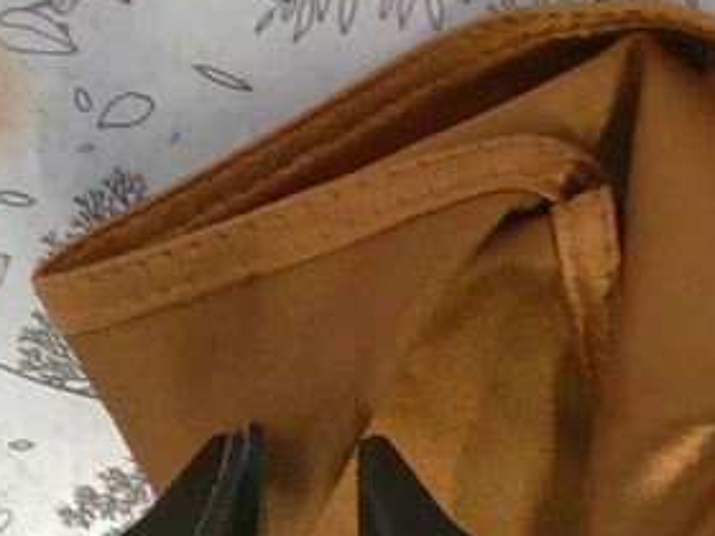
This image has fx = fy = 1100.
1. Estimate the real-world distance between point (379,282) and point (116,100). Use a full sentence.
From point (379,282) to point (116,100) it is 0.047 m.
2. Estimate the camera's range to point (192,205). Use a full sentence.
The camera sees point (192,205) at a depth of 0.161 m.
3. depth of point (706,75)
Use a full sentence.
Measured from the camera, point (706,75) is 0.147 m away.
